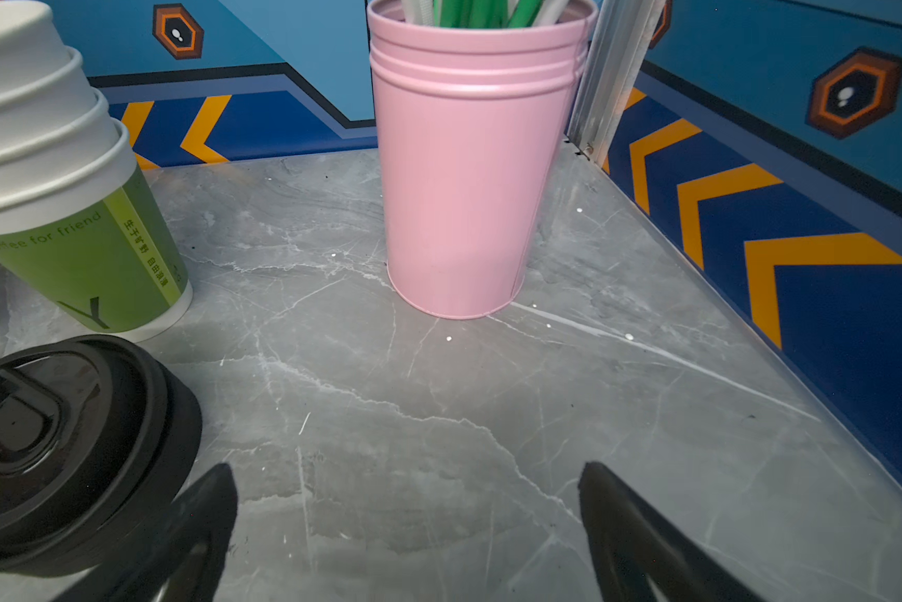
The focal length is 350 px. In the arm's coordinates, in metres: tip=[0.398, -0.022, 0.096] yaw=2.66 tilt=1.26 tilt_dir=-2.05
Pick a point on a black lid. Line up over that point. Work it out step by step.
Black lid: pixel (32, 431)
Going straight down, the gripper lands at: (415, 552)
Offset right in the image ≈ -0.154 m
Offset up in the image ≈ 0.028 m
Image right, in the arm's axes = (cos(yaw), sin(yaw)) = (cos(2.66), sin(2.66)) = (-0.886, 0.463)
Image up, in the arm's axes = (-sin(yaw), cos(yaw)) = (-0.463, -0.886)
Move = offset right × image right + offset up × image up = -0.154 × (-0.886, 0.463) + 0.028 × (-0.463, -0.886) = (0.123, -0.096) m
New position = tip + move = (0.398, -0.022) + (0.123, -0.096) = (0.521, -0.118) m
Distance to move = √(0.123² + (-0.096)²) = 0.156 m
Already lined up (within 0.02 m)? 0.156 ≥ 0.02, so no
